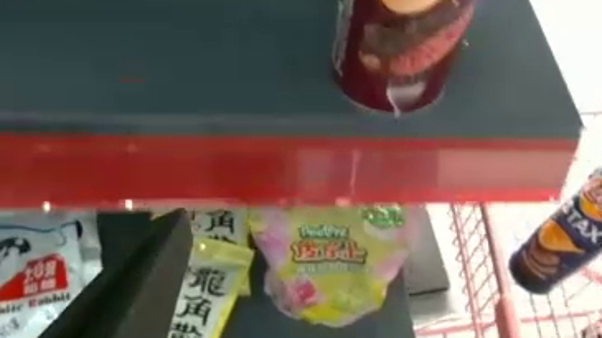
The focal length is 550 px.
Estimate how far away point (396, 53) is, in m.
0.259
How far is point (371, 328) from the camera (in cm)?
68.5
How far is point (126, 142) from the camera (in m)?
0.268
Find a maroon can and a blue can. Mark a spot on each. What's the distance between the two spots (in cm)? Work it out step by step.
Maroon can: at (404, 25), depth ≈ 24.6 cm
Blue can: at (587, 221), depth ≈ 53.7 cm
Gap in the image plane ≈ 21.7 cm
Depth gap = 53.7 - 24.6 = 29.1 cm
Straight-line distance = sqrt(gap in the image plane^2 + depth gap^2) = sqrt(21.7^2 + 29.1^2) = 36.3 cm
